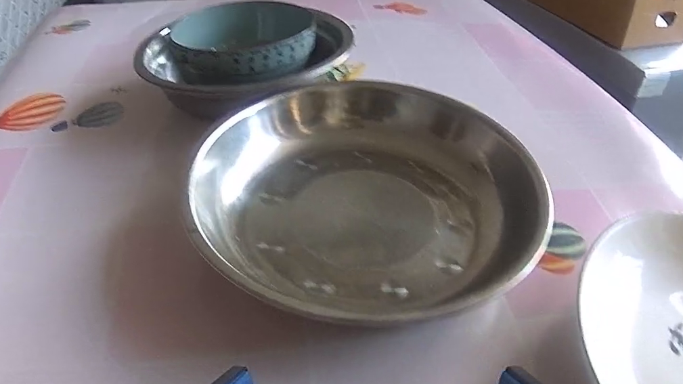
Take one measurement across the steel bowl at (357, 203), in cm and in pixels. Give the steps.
True size: about 19.1 cm
Opposite edges: (188, 188), (552, 218)
Apparent size = sqrt((552 - 188)^2 + (218 - 188)^2) = 365 px
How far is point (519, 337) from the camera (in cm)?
24.2
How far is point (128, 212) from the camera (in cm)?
28.3
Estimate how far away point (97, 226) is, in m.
0.272
